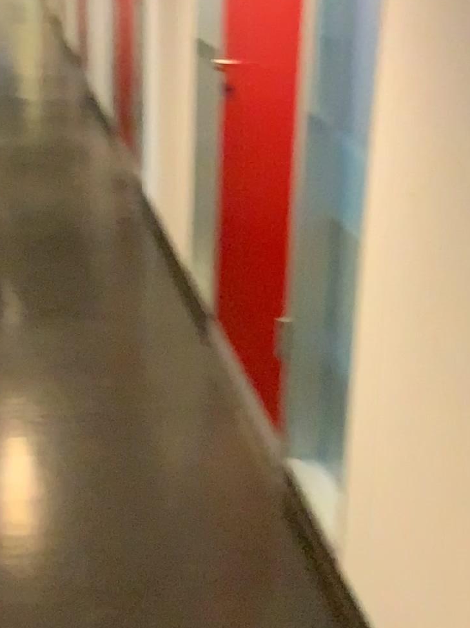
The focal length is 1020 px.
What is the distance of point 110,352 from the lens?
3724 millimetres

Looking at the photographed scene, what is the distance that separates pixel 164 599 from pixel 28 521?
0.48 metres

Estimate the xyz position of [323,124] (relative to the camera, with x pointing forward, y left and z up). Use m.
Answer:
(2.57, -0.22, 0.48)

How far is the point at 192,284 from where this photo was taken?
14.2 feet

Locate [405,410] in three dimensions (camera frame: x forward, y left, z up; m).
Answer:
(2.07, -0.34, -0.19)

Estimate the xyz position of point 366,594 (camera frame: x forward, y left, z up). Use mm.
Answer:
(2358, -294, -627)

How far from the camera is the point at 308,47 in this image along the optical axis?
8.27 ft

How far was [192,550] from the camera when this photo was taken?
104 inches

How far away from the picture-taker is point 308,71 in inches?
100

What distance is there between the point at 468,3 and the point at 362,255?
0.69 meters

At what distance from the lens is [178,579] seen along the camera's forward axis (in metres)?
2.52

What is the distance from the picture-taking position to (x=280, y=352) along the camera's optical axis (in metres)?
2.95

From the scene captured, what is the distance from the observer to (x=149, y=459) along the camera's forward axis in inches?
120

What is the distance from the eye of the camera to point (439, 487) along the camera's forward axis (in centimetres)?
193
